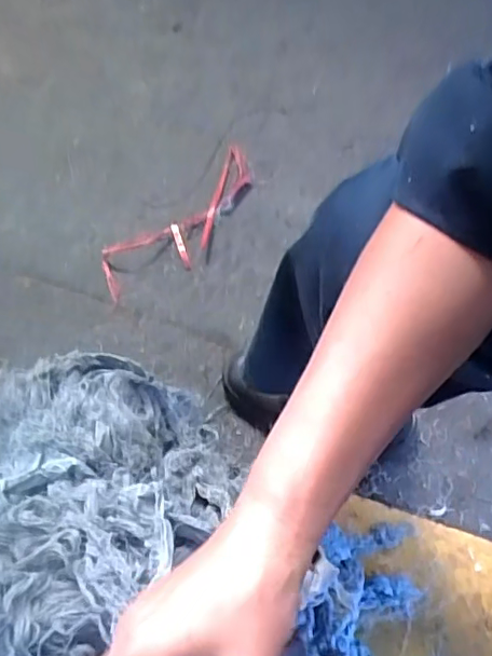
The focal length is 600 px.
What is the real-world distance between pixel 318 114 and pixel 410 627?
821 mm

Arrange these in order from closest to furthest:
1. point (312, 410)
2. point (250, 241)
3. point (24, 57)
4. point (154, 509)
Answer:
point (312, 410) → point (154, 509) → point (250, 241) → point (24, 57)

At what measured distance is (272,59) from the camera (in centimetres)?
116.8

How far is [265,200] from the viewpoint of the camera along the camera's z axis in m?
1.000

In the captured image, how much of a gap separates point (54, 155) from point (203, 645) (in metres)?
0.967

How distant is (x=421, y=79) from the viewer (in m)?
1.230

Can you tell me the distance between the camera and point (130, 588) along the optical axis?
45.4cm

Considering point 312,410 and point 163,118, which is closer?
point 312,410

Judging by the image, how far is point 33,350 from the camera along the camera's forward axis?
91.6 centimetres

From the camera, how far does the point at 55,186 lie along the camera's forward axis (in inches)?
41.32

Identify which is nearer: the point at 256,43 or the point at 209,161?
the point at 209,161

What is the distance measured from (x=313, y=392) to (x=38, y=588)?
356 millimetres

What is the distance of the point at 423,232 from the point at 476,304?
44 mm

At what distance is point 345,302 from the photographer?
1.026ft

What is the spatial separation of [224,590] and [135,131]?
94.5 cm

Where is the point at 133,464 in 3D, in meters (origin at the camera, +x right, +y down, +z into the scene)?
(-0.118, 0.144, 0.626)

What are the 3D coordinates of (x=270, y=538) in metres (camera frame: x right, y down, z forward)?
(0.011, 0.095, 0.265)

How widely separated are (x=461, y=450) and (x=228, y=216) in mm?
513

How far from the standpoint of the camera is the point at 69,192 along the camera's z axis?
1047mm

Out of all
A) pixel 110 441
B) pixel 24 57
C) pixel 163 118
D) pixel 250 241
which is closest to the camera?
pixel 110 441

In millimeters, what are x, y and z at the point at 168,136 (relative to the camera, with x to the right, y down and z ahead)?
(-129, -320, 1045)

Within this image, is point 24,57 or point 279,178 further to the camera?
point 24,57

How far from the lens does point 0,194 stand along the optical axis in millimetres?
1046
